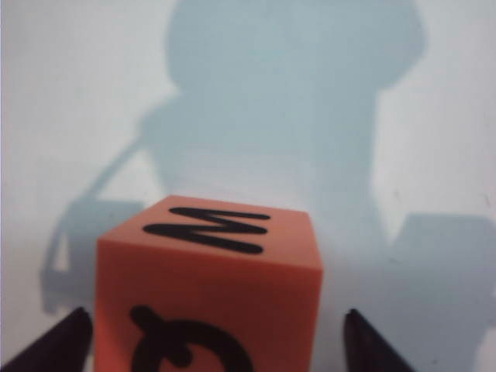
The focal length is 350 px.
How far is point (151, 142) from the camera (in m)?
0.132
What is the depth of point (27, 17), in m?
0.127
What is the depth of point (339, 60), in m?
0.122
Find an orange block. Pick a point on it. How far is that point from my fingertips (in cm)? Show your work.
Where the fingertips would meet: pixel (219, 322), depth: about 9.6 cm
Orange block: pixel (209, 283), depth: about 8.2 cm
Ahead = object depth - fingertip depth = 8.2 - 9.6 = -1.4 cm
Right of the fingertips: about -0.1 cm
Down from the fingertips: about -1.4 cm
Distance = sqrt(ahead^2 + right^2 + down^2) = sqrt((-1.4)^2 + (-0.1)^2 + (-1.4)^2) = 2.0 cm
